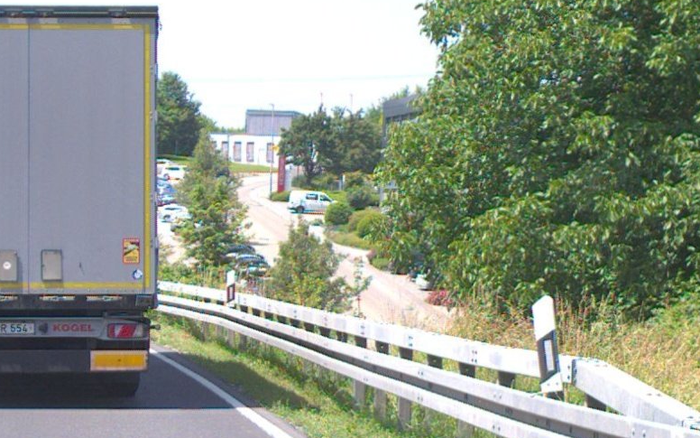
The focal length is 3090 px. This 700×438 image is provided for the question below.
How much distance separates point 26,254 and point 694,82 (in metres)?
19.0

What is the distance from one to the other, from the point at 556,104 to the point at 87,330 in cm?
1643

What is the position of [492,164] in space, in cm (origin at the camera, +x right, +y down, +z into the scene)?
(225, -85, 4919)

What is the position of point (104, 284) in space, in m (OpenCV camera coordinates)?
(-2.36, 0.63, 29.72)

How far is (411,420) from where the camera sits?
1100 inches

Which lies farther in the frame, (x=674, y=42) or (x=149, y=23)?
(x=674, y=42)

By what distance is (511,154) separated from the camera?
49068mm

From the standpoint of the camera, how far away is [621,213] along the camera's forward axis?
47.5m

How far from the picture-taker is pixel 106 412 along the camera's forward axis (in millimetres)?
30253

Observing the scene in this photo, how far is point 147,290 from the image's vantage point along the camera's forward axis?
29.8m

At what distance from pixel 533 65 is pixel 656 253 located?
13.0 feet

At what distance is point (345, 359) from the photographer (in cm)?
3244

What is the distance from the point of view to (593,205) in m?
47.5

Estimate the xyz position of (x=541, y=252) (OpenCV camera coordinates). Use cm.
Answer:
(287, 50, 4671)

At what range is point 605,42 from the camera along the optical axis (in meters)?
45.1

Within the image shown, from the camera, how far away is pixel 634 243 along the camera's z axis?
1849 inches

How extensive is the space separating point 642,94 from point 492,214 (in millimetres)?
3088

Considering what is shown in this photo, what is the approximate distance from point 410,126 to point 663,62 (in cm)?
725

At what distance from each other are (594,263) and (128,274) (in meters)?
17.7
